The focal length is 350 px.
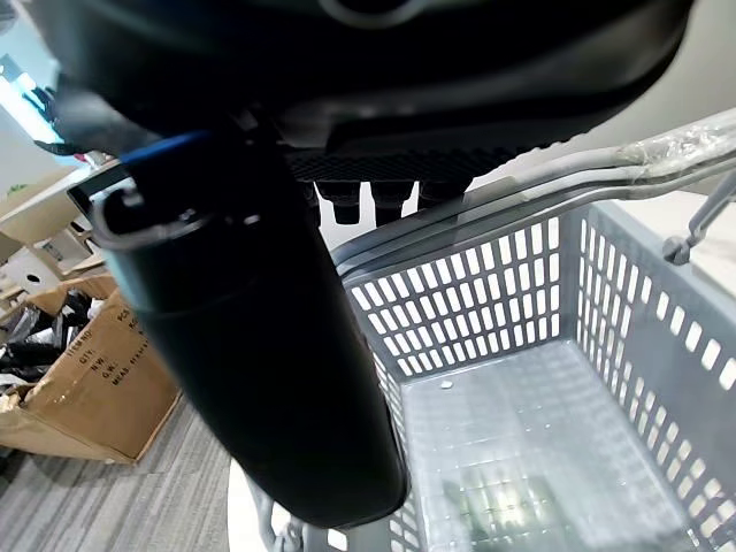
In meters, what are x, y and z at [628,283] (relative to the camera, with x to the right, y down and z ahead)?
(0.195, -0.003, 0.257)

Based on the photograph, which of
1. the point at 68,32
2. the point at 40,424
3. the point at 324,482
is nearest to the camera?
the point at 68,32

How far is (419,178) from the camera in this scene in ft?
0.267

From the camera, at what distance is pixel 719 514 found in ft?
0.772

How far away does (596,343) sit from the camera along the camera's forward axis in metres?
0.335

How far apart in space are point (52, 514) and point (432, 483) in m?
1.543

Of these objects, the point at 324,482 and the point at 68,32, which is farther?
the point at 324,482

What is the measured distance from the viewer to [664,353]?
244 mm

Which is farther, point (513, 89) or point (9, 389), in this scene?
point (9, 389)

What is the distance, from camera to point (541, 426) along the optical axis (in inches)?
13.74

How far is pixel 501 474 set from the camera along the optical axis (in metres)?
0.335

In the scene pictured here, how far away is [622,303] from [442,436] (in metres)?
0.220

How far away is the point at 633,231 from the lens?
243 mm

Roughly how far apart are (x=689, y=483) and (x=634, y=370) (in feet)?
0.284

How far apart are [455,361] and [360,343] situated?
37.3 cm

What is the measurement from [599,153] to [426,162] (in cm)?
13.7

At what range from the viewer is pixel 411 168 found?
7.5cm

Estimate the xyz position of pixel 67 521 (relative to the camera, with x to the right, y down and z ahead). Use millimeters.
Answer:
(-982, 770, 1117)

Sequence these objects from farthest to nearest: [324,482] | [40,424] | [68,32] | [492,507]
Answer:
[40,424], [492,507], [324,482], [68,32]

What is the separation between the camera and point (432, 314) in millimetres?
354

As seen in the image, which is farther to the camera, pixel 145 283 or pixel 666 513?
pixel 666 513

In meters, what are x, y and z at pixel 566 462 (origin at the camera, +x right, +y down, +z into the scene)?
(0.186, 0.163, 0.320)

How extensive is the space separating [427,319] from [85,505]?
4.712 ft
